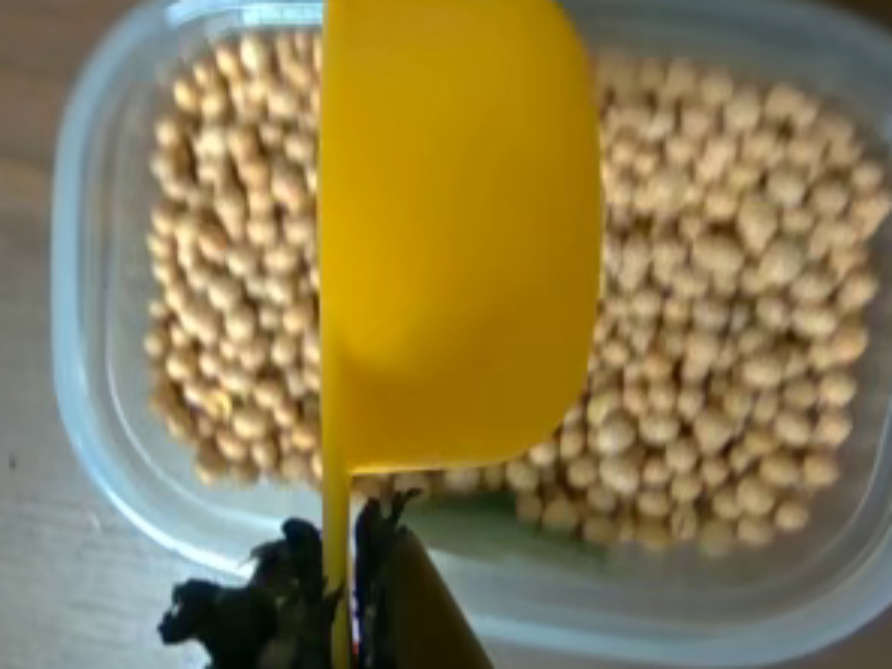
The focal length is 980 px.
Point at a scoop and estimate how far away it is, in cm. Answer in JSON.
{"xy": [459, 206], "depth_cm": 9.7}
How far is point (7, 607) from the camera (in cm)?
29.8
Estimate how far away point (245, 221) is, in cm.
19.6
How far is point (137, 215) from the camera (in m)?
0.195
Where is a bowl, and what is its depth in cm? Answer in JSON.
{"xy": [634, 607], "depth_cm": 17.7}
